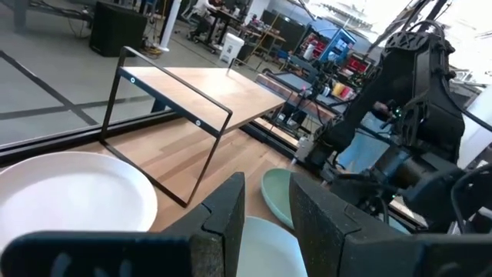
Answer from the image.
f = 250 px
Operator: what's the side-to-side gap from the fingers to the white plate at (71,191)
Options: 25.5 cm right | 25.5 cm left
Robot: 25.5 cm left
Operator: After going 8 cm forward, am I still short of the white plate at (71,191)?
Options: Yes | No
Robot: Yes
